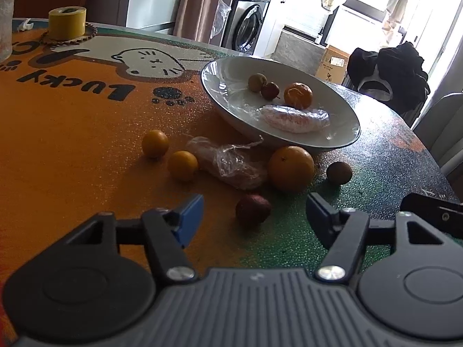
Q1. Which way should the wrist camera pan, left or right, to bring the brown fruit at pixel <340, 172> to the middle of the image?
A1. Right.

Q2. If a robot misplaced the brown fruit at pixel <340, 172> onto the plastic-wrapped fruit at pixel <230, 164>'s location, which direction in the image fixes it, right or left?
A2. Right.

